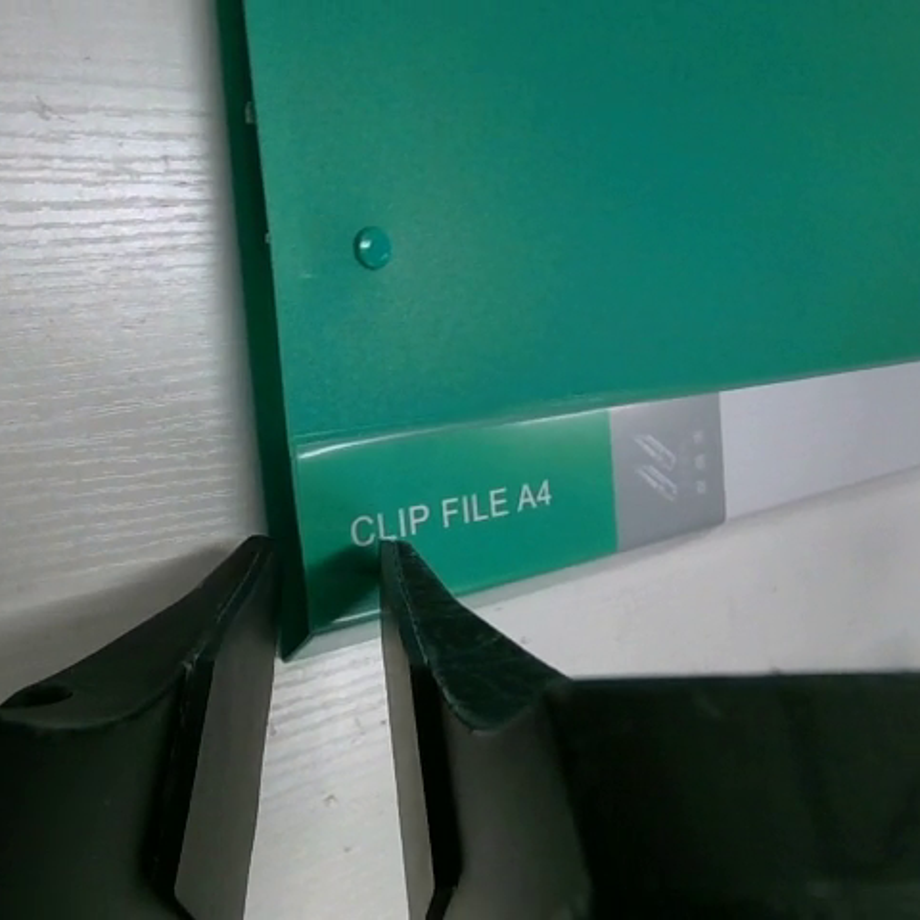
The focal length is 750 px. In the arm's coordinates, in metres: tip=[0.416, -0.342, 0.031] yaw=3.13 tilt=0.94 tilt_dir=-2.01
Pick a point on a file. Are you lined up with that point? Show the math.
File: pixel (600, 230)
Where the gripper would land if lowered straight down: (326, 552)
Error right in the image ≈ 0.071 m
Error up in the image ≈ 0.070 m
Image right, in the arm's axes = (cos(yaw), sin(yaw)) = (cos(3.13), sin(3.13)) = (-1.000, 0.012)
Image up, in the arm's axes = (-sin(yaw), cos(yaw)) = (-0.012, -1.000)
Move = error right × image right + error up × image up = 0.071 × (-1.000, 0.012) + 0.070 × (-0.012, -1.000) = (-0.072, -0.069) m
New position = tip + move = (0.416, -0.342) + (-0.072, -0.069) = (0.344, -0.411) m
Length of the move = √((-0.072)² + (-0.069)²) = 0.100 m
Lined up (within 0.02 m)? 0.100 ≥ 0.02, so no
